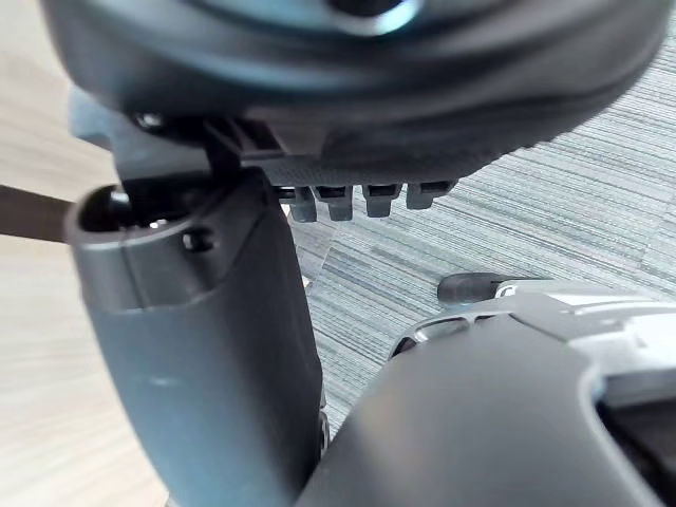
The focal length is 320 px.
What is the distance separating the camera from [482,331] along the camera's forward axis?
11.6cm

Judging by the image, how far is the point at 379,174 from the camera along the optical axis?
0.074 meters

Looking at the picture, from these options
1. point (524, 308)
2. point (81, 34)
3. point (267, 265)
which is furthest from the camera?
point (524, 308)

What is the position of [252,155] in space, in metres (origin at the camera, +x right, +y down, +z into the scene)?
(-0.018, -0.020, 0.061)

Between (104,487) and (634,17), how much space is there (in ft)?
2.304

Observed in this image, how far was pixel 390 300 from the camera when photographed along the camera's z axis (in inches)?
23.36

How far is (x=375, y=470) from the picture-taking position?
72 mm

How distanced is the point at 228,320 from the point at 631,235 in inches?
25.23

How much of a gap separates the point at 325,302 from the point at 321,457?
21.82 inches

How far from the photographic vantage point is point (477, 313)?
159 mm

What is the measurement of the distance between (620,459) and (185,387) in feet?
0.269

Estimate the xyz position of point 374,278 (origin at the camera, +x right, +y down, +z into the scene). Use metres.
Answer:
(0.056, 0.038, 0.606)

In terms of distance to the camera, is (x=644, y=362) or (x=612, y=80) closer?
(x=612, y=80)

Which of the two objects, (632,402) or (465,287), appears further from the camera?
(465,287)

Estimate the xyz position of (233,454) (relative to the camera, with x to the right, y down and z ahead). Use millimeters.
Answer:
(-21, 37, 60)

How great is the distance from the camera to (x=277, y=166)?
6.8 centimetres

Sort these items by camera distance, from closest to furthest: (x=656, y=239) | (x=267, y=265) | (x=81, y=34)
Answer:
(x=81, y=34) < (x=267, y=265) < (x=656, y=239)

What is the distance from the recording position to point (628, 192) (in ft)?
1.639

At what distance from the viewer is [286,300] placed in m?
0.066

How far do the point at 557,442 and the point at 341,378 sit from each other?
57.7 cm

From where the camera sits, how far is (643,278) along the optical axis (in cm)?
48.4

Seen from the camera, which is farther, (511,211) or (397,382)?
(511,211)

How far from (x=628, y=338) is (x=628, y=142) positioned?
59.3 cm
